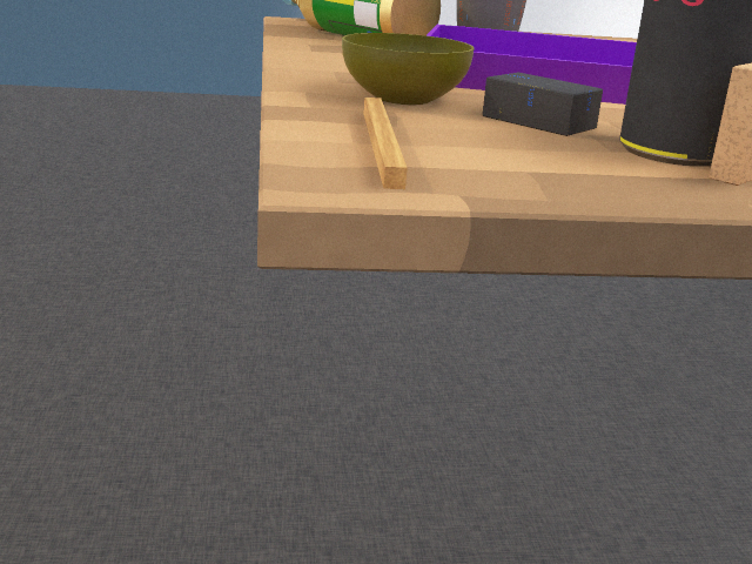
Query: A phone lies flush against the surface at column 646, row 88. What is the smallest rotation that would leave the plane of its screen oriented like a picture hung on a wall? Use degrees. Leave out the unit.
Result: 0
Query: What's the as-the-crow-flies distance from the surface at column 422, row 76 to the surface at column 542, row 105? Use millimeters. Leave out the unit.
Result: 80
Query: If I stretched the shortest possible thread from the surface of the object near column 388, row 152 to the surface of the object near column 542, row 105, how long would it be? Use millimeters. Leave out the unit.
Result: 70
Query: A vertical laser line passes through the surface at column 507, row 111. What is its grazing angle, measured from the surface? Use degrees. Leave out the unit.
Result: 0
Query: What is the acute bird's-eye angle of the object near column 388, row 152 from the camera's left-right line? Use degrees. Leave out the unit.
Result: 86
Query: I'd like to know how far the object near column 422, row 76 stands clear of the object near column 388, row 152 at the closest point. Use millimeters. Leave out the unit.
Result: 20
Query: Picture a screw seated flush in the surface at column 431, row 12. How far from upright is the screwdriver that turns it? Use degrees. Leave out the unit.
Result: 90
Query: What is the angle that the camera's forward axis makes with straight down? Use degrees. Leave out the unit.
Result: 67
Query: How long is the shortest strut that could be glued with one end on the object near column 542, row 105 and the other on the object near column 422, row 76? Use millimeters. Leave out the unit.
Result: 21
